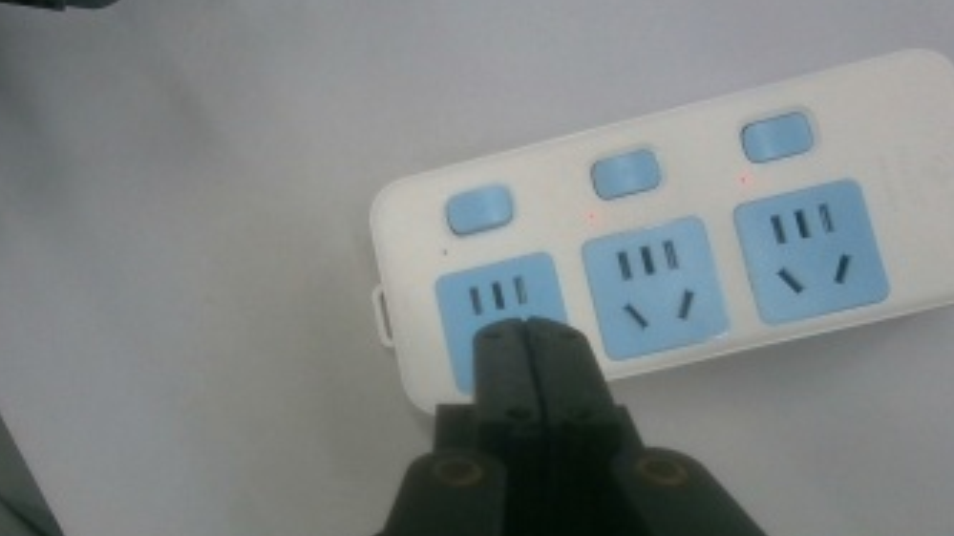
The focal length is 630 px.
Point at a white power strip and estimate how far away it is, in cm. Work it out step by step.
Location: (766, 216)
Endpoints: (653, 117), (712, 356)
Size in pixels = sqrt((712 - 653)^2 + (356 - 117)^2) = 246 px
Actual size: about 6.8 cm
Depth = focal length * actual size / size in pixels = 630 * 6.8 / 246 = 17.4 cm
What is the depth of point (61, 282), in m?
0.221
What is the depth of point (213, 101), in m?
0.219
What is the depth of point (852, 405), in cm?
19.0
